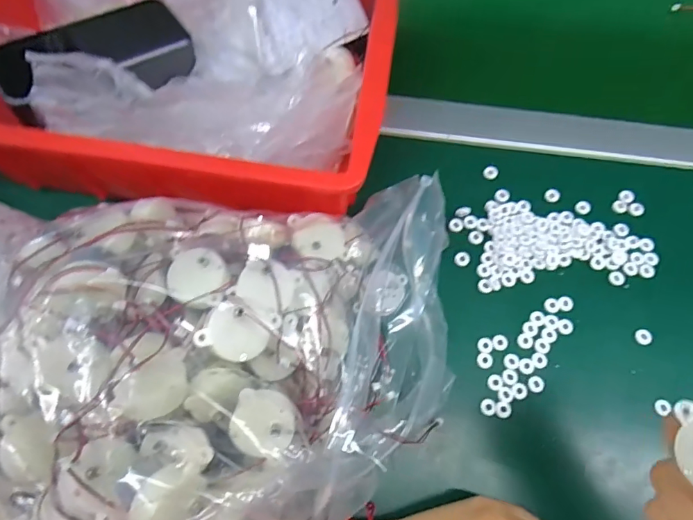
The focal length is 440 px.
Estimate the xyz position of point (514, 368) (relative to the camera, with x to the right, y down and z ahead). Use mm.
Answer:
(118, 76, 313)

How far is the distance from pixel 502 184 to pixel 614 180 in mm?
96

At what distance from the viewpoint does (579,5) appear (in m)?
0.655

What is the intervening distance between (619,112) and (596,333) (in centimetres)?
53.9

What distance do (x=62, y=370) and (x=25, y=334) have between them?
0.086ft

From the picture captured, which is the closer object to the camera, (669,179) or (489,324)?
(489,324)

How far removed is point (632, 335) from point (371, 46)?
280mm

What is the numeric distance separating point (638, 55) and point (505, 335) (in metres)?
0.592

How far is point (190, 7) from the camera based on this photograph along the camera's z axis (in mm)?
341

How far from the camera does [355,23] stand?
353 millimetres

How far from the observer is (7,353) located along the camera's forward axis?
0.665 feet

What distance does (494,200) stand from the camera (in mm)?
361

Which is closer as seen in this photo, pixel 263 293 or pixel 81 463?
pixel 81 463

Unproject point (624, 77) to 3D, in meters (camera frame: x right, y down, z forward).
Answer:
(0.427, -0.280, 0.683)

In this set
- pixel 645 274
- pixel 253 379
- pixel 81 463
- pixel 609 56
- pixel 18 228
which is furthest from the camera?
pixel 609 56

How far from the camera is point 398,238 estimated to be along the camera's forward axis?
299mm

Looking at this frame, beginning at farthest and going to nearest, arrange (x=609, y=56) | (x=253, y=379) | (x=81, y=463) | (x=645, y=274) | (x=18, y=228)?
(x=609, y=56) > (x=645, y=274) > (x=18, y=228) > (x=253, y=379) > (x=81, y=463)

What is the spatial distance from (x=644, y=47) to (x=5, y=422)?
2.771 ft

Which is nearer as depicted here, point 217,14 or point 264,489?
point 264,489

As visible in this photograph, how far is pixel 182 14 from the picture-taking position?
1.120ft

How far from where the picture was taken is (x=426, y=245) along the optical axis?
0.289 metres

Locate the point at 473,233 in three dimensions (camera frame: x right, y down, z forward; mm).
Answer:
(100, -21, 350)

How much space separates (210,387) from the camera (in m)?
0.217
